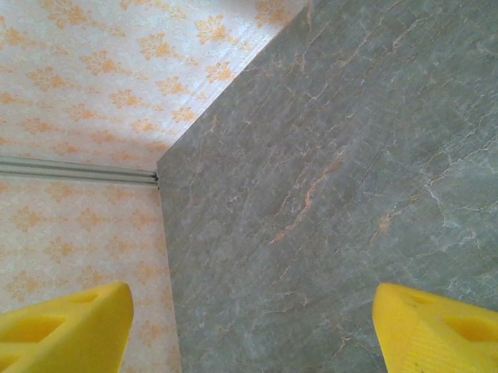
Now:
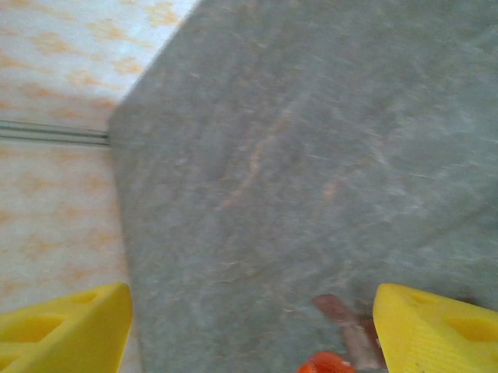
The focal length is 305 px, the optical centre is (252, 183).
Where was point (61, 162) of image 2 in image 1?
[116, 199]
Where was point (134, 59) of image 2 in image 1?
[190, 108]
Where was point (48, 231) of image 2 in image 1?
[102, 264]
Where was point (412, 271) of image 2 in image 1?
[472, 298]
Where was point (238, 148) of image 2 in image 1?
[292, 186]
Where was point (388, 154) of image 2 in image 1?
[440, 190]
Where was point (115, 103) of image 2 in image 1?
[167, 146]
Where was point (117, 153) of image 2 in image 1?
[166, 191]
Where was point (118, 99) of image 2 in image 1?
[171, 142]
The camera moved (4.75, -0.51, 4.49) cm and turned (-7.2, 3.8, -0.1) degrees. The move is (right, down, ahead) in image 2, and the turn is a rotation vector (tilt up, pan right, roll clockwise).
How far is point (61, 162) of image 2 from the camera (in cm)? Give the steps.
In image 1: (116, 199)
Lens distortion: small
Corrected for the turn = (116, 199) rotated by (7.2, -3.8, 0.1) degrees = (91, 160)
Disparity in x = 91 - 61 = 30 px
Pixels from centre = 91 - 252 = -161 px
Depth = (focal length * move right - pixels from centre * move ahead) / disparity = (305 * 4.75 - (-161) * 4.49) / 30 = (1448.75 - (-722.89)) / 30 = 2171.64 / 30 = 72.4 cm
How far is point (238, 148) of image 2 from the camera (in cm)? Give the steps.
In image 1: (292, 186)
Lens distortion: small
Corrected for the turn = (292, 186) rotated by (7.2, -3.8, 0.1) degrees = (272, 148)
Disparity in x = 272 - 238 = 34 px
Pixels from centre = 272 - 252 = 20 px
Depth = (focal length * move right - pixels from centre * move ahead) / disparity = (305 * 4.75 - 20 * 4.49) / 34 = (1448.75 - 89.8) / 34 = 1358.95 / 34 = 40.0 cm
